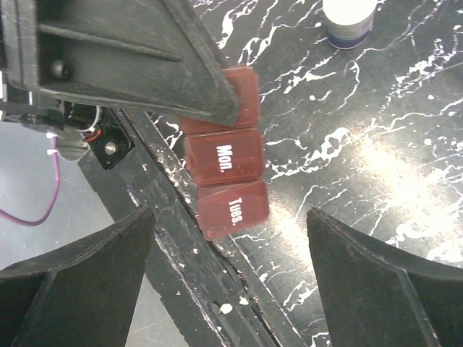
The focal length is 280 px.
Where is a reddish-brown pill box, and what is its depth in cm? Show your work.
Pixel: (228, 209)
Edges: (199, 215), (268, 205)
Span in the image = √((268 - 199)² + (215 - 205)²) = 70 px
Actual span ≈ 3.8 cm
Distance from the camera = focal length × actual span / span in the image = 280 × 3.8 / 70 = 15.2 cm
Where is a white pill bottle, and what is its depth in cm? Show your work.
Pixel: (348, 17)
Edges: (325, 24), (372, 24)
Span in the image = 372 - 325 = 47 px
Actual span ≈ 5.0 cm
Distance from the camera = focal length × actual span / span in the image = 280 × 5.0 / 47 = 29.8 cm
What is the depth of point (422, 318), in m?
0.06
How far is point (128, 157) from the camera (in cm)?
45.5
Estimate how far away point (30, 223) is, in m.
0.40
